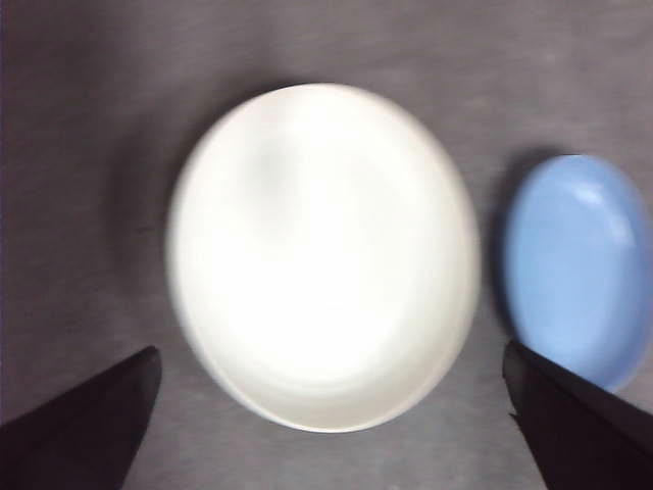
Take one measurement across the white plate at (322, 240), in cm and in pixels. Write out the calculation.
Physical size ≈ 19.6 cm
Edges: (323, 84), (323, 431)
Size in pixels = 431 − 84 = 347 px
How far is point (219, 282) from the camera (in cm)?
25.6
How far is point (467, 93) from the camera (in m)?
0.36
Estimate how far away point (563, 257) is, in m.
0.40
